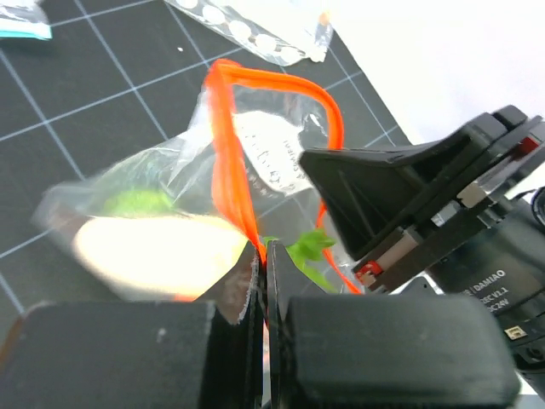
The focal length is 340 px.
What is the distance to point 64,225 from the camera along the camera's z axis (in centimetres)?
34.5

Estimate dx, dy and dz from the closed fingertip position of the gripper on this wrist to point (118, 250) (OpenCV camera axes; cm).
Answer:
(-15.7, 2.7, 19.7)

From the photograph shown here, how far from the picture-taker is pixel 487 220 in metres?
0.123

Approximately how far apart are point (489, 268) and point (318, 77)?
1.439 feet

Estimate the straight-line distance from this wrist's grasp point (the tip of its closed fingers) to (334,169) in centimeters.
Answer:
8.1

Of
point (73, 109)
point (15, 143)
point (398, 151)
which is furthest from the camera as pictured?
point (73, 109)

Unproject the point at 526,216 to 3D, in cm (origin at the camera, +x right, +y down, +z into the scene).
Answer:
(11.1, 0.4, 14.5)

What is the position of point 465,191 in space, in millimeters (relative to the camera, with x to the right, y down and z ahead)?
(74, -6, 129)

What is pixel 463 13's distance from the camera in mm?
452

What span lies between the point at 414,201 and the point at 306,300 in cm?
13.3

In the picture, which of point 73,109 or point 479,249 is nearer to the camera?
point 479,249

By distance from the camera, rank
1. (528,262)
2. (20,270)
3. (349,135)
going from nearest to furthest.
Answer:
(528,262)
(20,270)
(349,135)

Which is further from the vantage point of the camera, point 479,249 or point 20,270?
point 20,270

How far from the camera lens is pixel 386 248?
16.4cm

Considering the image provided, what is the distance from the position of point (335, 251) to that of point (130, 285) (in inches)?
10.00

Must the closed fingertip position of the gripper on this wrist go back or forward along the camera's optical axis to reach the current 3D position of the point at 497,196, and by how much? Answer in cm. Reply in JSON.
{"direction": "back", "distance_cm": 2.7}

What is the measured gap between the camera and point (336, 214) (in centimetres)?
21.2

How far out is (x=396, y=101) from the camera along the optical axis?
0.565 metres

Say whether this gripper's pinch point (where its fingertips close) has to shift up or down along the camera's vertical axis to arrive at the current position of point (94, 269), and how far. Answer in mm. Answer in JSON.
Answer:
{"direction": "down", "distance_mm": 48}

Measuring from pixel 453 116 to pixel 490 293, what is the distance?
1.554 ft

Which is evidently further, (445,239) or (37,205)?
(37,205)

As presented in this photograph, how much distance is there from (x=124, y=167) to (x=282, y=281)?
33.4 cm

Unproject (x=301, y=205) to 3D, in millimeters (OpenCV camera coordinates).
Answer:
(37, -1, 452)

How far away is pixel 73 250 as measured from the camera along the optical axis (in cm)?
34.3

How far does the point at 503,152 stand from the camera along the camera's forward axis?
0.127 m

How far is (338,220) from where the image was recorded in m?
0.210

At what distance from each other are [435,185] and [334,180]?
0.073 metres
